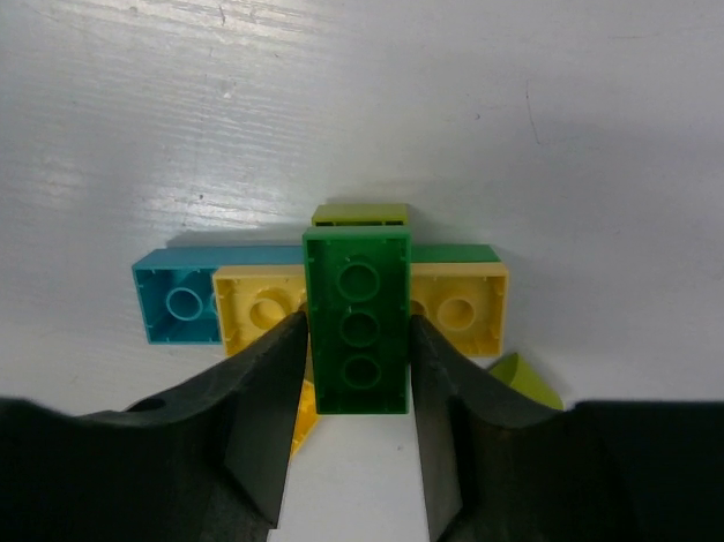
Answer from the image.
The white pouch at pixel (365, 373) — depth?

Not in frame.

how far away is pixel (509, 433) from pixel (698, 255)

0.179 m.

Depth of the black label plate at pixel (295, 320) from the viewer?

No black label plate in view.

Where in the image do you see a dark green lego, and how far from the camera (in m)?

(360, 321), 0.144 m

